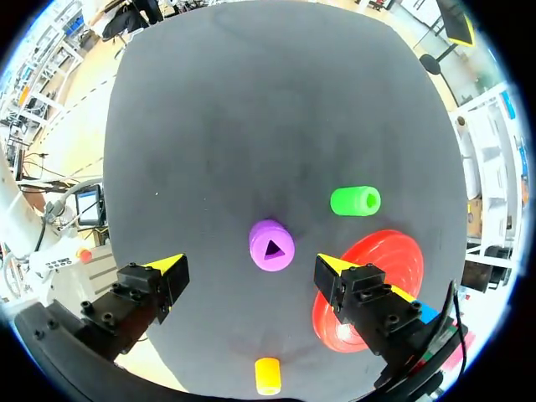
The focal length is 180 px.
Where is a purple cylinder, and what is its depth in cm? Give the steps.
Location: (270, 242)
Edges: (249, 245), (294, 245)
Apparent span = 294 - 249 = 45 px
Physical span ≈ 2.9 cm
Distance = focal length × physical span / apparent span = 180 × 2.9 / 45 = 11.6 cm
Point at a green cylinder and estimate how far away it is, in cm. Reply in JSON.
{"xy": [350, 201], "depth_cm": 13.1}
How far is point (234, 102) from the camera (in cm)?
17.4
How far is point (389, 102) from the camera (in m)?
0.176
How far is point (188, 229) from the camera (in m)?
0.166
